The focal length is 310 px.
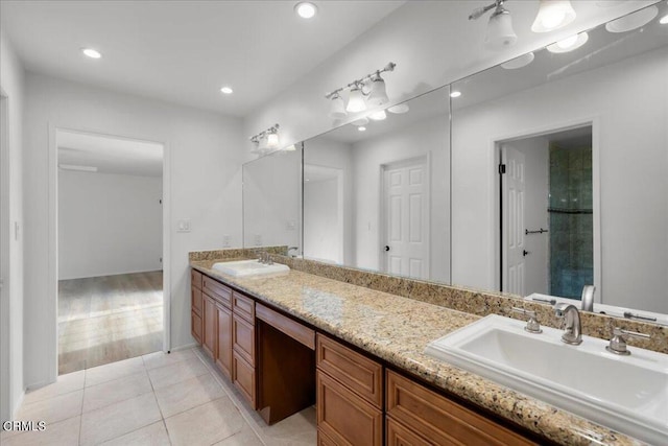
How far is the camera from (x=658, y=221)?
94 cm

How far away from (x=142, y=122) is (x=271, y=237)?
158 cm

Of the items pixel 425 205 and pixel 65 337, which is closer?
pixel 425 205

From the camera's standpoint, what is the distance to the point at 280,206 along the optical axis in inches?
112

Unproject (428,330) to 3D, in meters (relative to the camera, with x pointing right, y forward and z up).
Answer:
(0.35, 1.15, -0.40)

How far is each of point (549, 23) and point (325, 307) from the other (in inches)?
55.3

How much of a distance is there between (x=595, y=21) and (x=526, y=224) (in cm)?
74

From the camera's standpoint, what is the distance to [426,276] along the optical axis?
1604mm

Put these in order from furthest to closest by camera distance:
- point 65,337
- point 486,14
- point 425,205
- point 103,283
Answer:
point 103,283
point 65,337
point 425,205
point 486,14

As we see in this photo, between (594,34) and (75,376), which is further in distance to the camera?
(75,376)

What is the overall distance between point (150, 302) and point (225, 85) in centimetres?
365

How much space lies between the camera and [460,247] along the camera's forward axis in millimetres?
1472

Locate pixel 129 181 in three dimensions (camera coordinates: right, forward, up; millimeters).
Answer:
(-4734, 7098, 969)

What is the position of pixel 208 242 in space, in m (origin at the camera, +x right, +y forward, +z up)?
(-1.28, 3.12, -0.20)

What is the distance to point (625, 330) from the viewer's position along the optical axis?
3.14ft

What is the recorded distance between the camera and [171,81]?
8.27 feet

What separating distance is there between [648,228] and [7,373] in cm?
319

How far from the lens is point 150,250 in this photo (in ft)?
24.3

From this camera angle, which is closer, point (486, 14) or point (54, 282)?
point (486, 14)

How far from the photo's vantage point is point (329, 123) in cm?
220

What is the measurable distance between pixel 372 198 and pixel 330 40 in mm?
1044

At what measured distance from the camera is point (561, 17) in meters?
1.04

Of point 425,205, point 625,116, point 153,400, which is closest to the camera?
point 625,116
